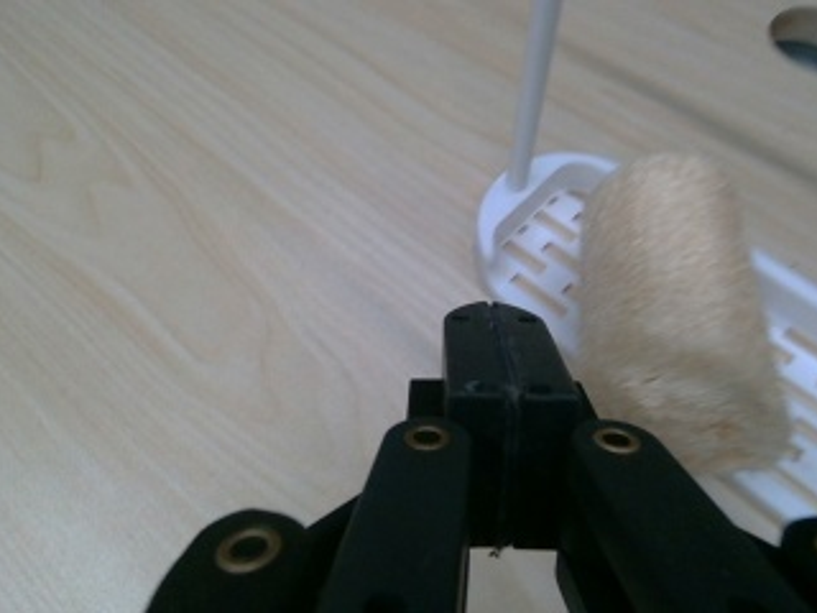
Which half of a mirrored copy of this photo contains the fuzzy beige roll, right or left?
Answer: Left
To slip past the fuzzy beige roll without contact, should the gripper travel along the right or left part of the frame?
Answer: Left
